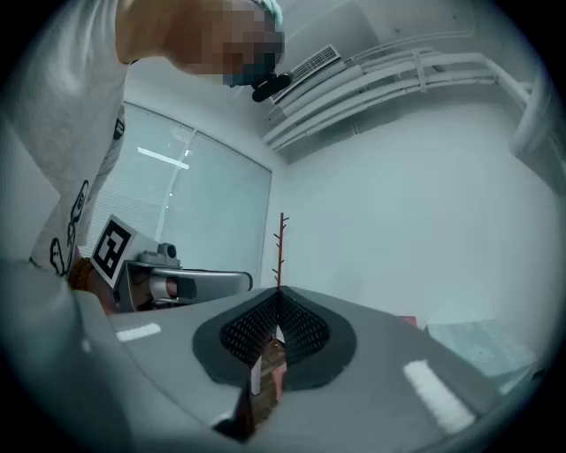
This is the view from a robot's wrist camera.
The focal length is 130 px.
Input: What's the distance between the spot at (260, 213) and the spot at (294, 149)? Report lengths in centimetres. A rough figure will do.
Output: Looks like 137 cm.
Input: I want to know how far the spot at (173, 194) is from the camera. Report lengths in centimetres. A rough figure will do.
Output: 103 cm.
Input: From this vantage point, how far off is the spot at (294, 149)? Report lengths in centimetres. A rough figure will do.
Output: Somewhere near 217 cm.
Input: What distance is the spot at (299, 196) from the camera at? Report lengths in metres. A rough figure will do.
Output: 1.86 m, roughly.
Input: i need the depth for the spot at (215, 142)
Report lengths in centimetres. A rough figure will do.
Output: It's about 133 cm away.
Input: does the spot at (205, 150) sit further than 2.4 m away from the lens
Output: No.
